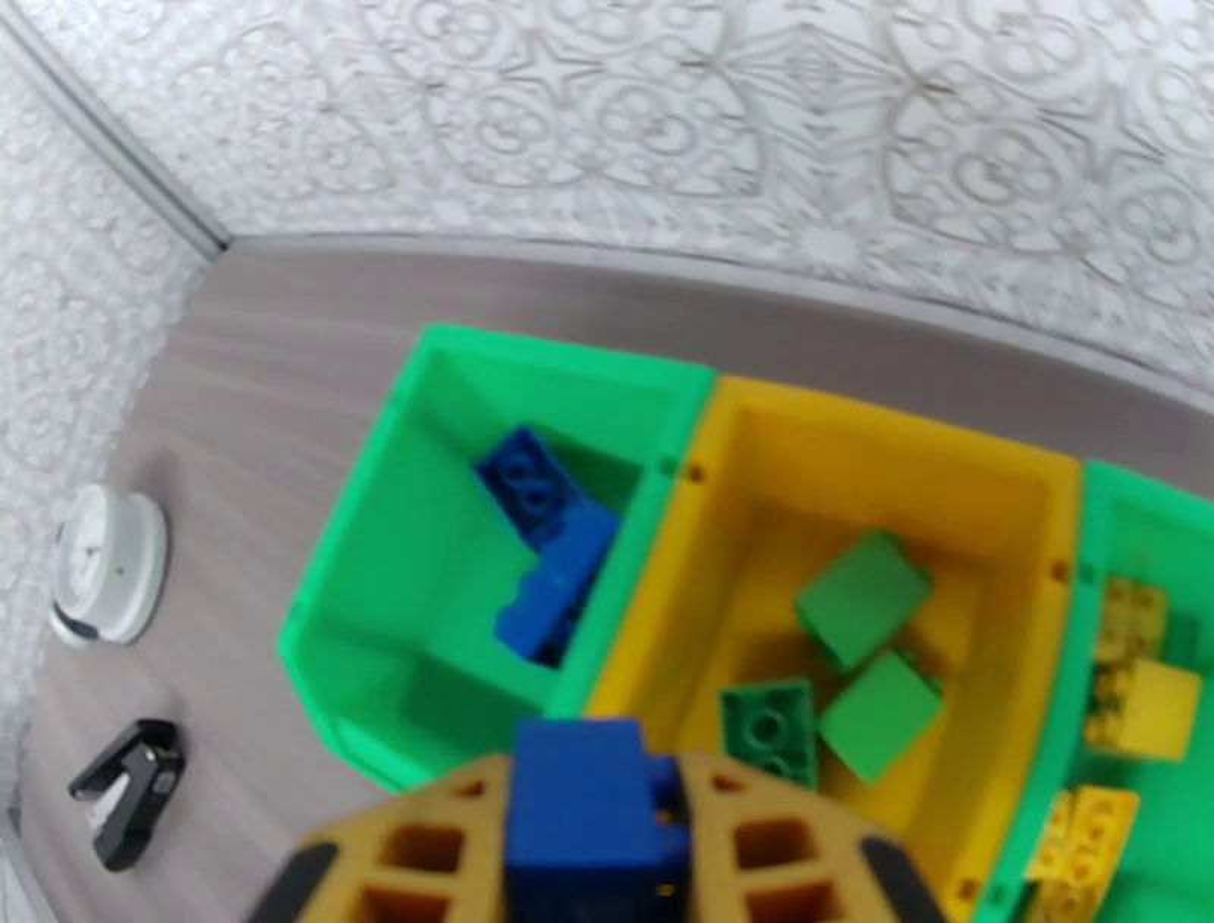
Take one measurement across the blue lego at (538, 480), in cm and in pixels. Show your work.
Real span ≈ 3.2 cm
Edges: (503, 509), (560, 464)
Apparent span = √((560 − 503)² + (509 − 464)²) = 73 px
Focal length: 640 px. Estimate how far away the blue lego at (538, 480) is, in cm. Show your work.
Distance = focal length × real span ÷ apparent span = 640 × 3.2 ÷ 73 = 28.1 cm
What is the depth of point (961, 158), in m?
0.201
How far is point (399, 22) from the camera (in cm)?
24.1
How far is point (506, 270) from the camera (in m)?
0.357
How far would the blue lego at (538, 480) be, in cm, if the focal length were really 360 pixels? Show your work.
Distance = focal length × real span ÷ apparent span = 360 × 3.2 ÷ 73 = 15.8 cm
